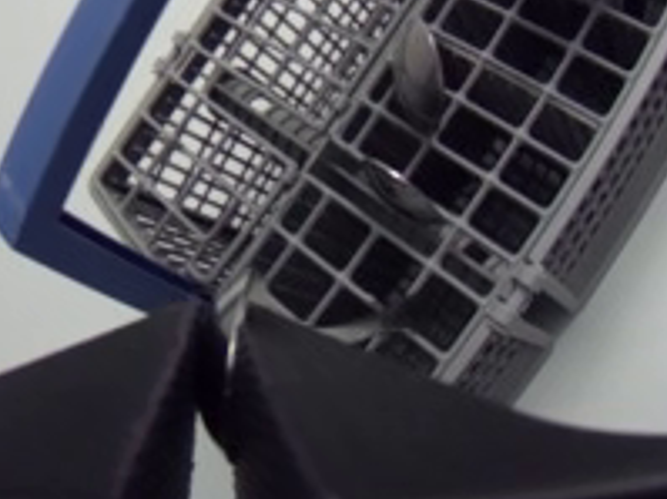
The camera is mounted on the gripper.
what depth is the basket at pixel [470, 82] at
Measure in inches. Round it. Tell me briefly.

From the lens, the basket at pixel [470, 82] is about 8 inches away.

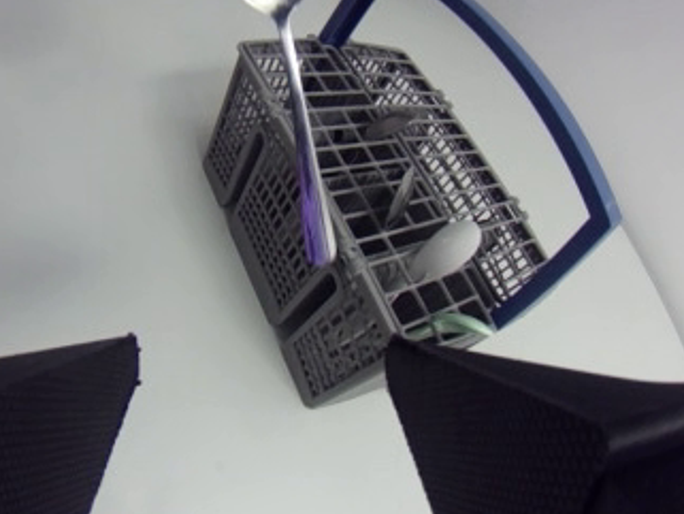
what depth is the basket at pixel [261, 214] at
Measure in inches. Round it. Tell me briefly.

From the lens, the basket at pixel [261, 214] is about 12 inches away.

